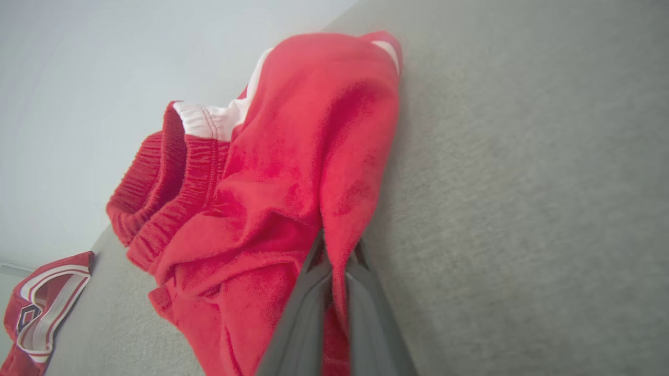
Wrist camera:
- Say whether the surface at column 205, row 73 sits closer to the lens than the garment at column 292, row 157 does. True or false?
- false
- depth of the surface at column 366, row 298
- 67 millimeters
- Depth of the surface at column 434, row 327 from the viewer?
- 84 millimeters
